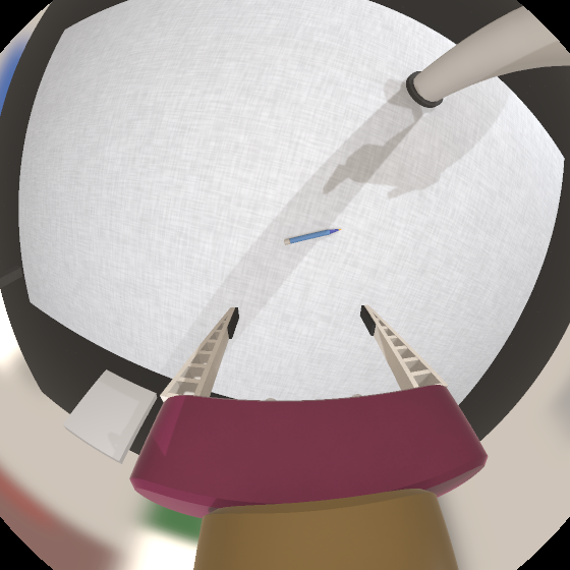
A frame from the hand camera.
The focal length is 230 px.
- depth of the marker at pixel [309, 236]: 43.9 centimetres
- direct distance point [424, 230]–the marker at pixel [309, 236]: 26.2 centimetres
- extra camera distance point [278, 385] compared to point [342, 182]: 20.3 centimetres
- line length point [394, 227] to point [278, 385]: 50.9 centimetres
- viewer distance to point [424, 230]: 43.1 centimetres
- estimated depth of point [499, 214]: 39.4 centimetres
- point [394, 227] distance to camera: 43.3 centimetres
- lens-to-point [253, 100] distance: 34.5 centimetres
